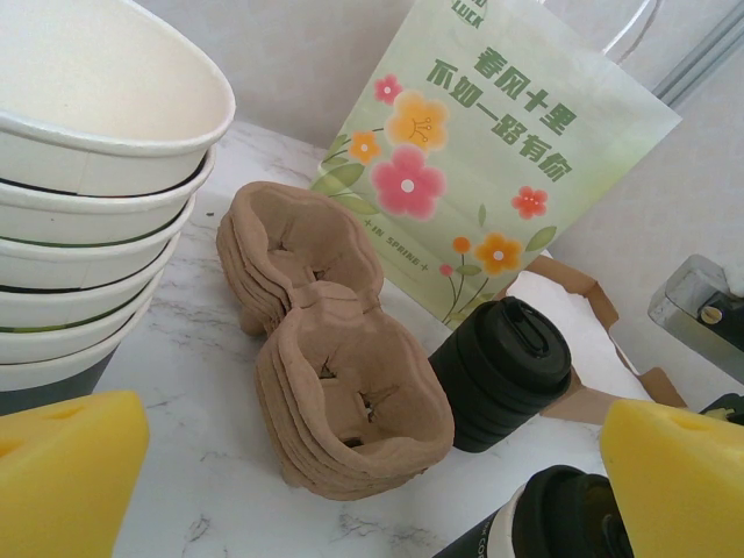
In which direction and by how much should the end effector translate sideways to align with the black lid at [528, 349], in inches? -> Looks like 4.3 in to the right.
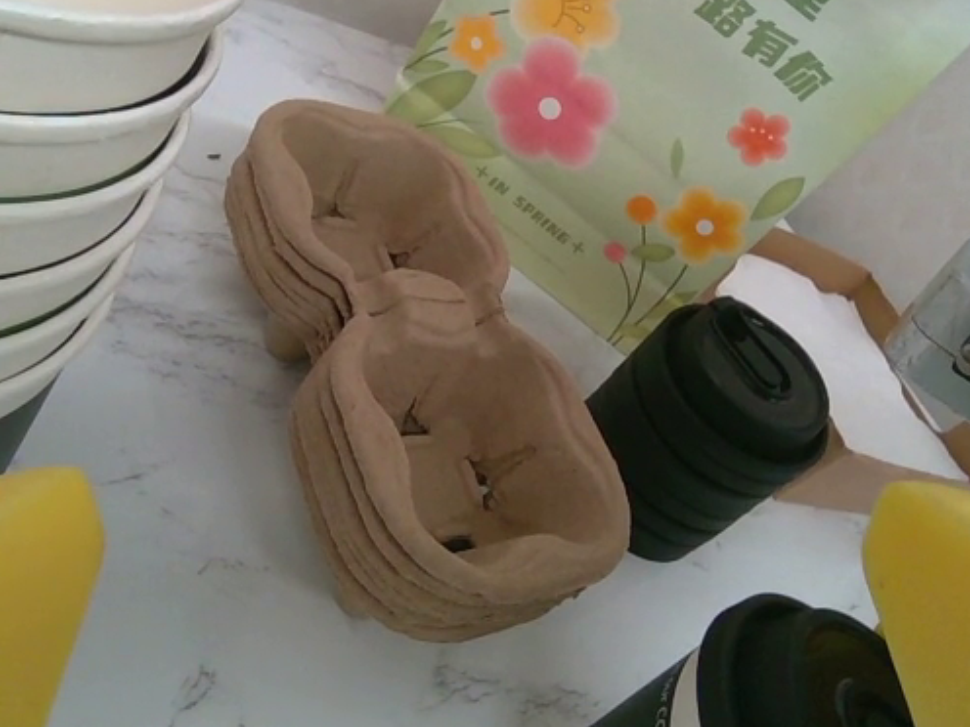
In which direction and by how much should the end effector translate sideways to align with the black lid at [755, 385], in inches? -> Looks like 4.5 in to the right.
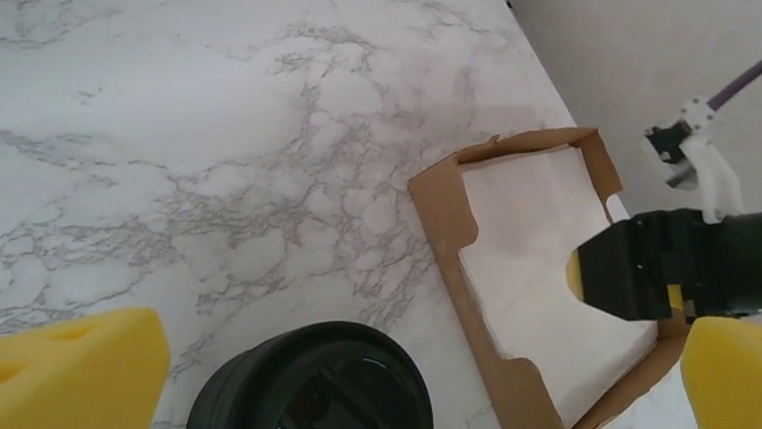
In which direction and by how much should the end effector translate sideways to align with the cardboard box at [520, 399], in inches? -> Looks like 2.5 in to the right.
